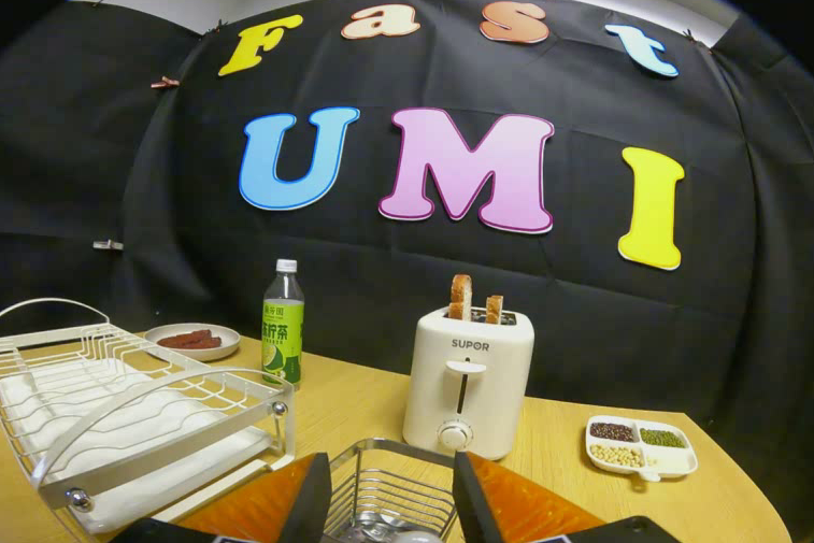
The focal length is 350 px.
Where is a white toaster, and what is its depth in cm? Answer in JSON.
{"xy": [470, 365], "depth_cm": 32.8}
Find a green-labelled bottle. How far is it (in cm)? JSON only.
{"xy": [284, 300], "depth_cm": 46.9}
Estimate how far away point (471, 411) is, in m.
0.335
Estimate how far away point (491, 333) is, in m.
0.330
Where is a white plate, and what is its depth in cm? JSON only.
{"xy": [169, 329], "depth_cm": 64.2}
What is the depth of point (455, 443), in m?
0.337
